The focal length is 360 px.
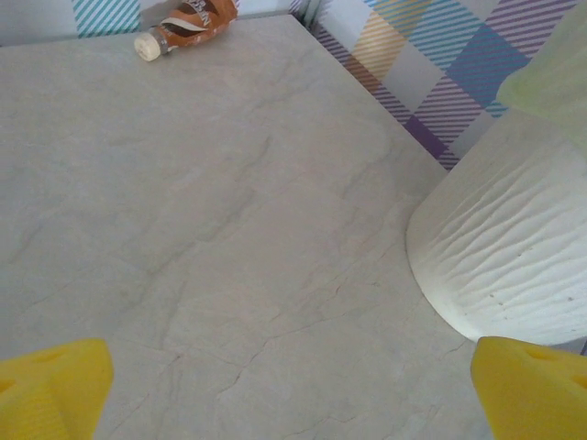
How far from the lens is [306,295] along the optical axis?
1.231ft

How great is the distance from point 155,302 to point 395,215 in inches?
12.41

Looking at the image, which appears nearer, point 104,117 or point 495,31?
point 104,117

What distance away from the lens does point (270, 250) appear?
39.0cm

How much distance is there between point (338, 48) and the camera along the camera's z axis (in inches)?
28.07

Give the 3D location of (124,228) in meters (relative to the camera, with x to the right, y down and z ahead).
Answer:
(-0.161, 0.007, 0.352)

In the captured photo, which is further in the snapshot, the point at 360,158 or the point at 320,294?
the point at 360,158

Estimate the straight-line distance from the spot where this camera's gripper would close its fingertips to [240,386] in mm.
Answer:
245

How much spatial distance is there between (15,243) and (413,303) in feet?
1.322

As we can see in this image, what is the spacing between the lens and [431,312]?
41.4 cm

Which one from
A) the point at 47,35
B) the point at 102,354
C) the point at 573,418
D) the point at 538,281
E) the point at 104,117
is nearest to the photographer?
the point at 573,418

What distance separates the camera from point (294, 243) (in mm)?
406

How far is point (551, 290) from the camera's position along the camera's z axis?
30.0 cm

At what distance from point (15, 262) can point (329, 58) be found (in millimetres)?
557

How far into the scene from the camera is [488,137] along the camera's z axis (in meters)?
0.351

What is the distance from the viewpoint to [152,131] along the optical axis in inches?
16.79

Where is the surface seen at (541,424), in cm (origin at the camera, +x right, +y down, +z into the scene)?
(5.0, 4.0, 7.0)

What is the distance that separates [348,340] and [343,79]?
0.445 m

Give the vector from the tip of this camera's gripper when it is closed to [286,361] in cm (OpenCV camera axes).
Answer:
(-0.2, 9.5, 24.0)

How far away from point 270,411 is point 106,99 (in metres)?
0.390

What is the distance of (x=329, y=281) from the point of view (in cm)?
39.3

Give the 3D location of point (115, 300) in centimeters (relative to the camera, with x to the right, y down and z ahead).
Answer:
(-15.2, 7.0, 31.5)

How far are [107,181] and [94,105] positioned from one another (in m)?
0.113

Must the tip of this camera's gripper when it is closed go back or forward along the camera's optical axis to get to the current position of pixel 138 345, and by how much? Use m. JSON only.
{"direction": "forward", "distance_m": 0.209}

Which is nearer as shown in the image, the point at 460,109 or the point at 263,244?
the point at 263,244

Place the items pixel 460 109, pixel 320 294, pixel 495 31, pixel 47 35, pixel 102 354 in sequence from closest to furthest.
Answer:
1. pixel 102 354
2. pixel 320 294
3. pixel 47 35
4. pixel 495 31
5. pixel 460 109

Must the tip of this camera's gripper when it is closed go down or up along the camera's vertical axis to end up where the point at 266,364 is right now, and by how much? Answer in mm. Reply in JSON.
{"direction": "down", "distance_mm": 95}
